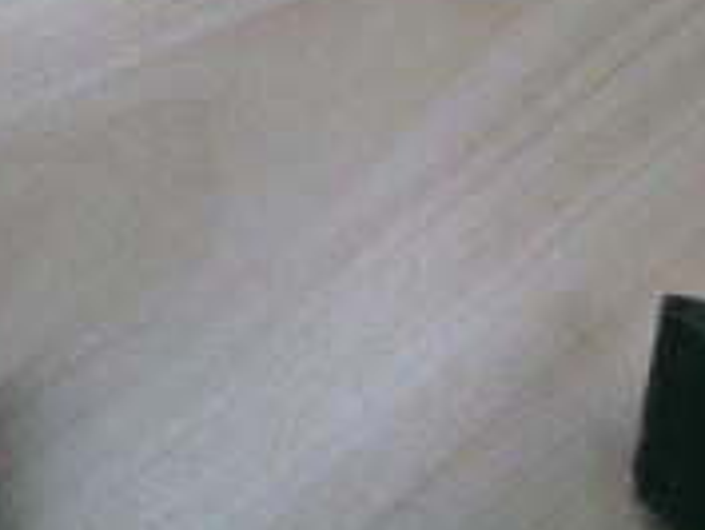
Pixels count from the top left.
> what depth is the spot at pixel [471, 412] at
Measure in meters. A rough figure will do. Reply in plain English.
It's roughly 0.12 m from the lens.
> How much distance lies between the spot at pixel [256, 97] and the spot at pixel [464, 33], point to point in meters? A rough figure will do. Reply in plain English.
0.04 m
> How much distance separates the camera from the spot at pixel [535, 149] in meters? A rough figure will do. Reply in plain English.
0.15 m or so.
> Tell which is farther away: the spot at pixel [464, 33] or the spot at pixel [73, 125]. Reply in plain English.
the spot at pixel [464, 33]
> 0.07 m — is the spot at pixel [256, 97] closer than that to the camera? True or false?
False.
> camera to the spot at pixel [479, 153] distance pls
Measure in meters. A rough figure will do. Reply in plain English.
Depth: 0.14 m.
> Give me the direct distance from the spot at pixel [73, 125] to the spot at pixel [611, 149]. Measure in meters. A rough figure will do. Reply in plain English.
Estimated: 0.09 m.
